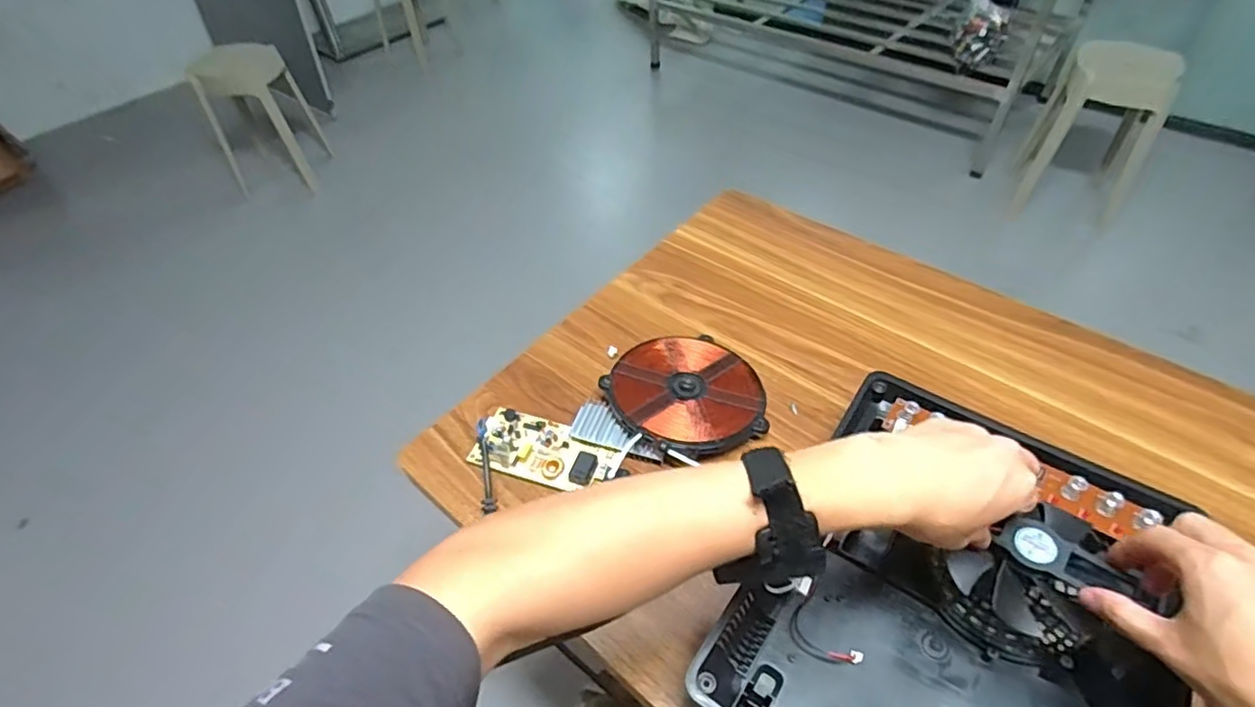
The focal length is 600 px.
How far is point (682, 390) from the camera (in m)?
0.614
